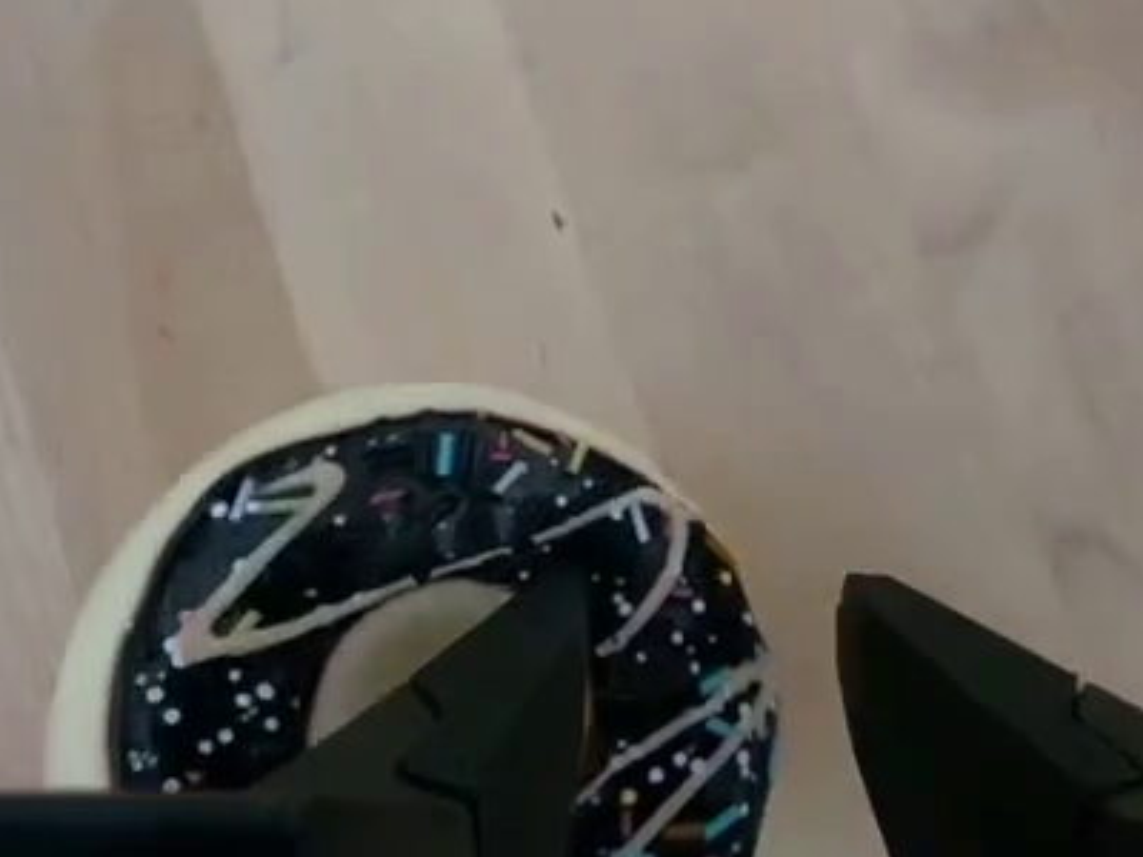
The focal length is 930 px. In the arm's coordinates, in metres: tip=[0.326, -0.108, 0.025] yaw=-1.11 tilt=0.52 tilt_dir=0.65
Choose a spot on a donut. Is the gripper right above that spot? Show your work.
Donut: at (350, 535)
Spot straight below the gripper: (710, 607)
Gap right in the image ≈ -0.040 m
Gap up in the image ≈ 0.007 m
Image right, in the arm's axes = (cos(yaw), sin(yaw)) = (cos(-1.11), sin(-1.11)) = (0.445, -0.896)
Image up, in the arm's axes = (-sin(yaw), cos(yaw)) = (0.896, 0.445)
Move = gap right × image right + gap up × image up = -0.040 × (0.445, -0.896) + 0.007 × (0.896, 0.445) = (-0.012, 0.039) m
Goal = tip + move = (0.326, -0.108) + (-0.012, 0.039) = (0.314, -0.069) m
Distance to move = √((-0.012)² + 0.039²) = 0.041 m
Lined up (within 0.02 m)? 0.041 ≥ 0.02, so no
